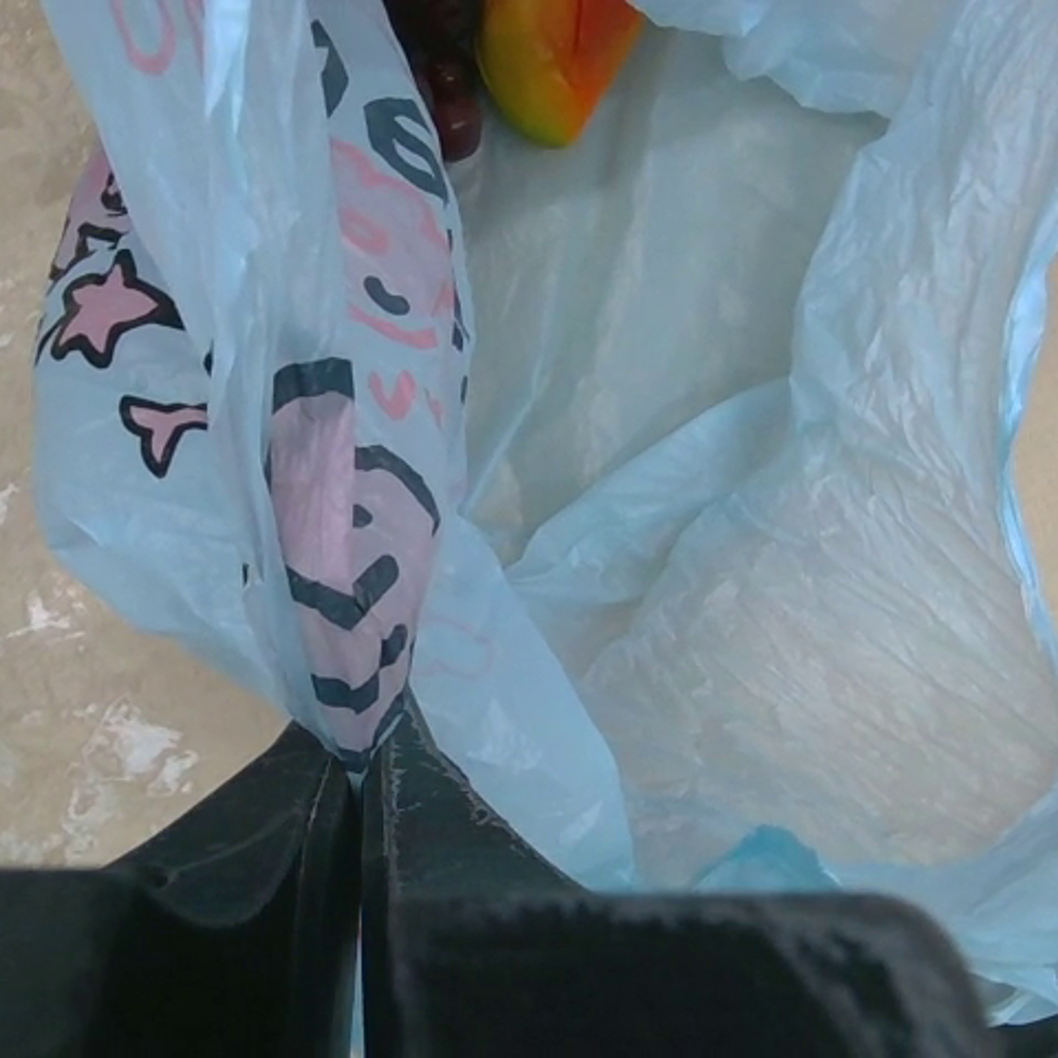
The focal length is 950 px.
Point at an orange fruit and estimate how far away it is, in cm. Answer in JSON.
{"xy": [552, 49], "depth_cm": 27.3}
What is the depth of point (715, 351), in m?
0.314
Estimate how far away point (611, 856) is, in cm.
16.6
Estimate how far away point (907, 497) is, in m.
0.302
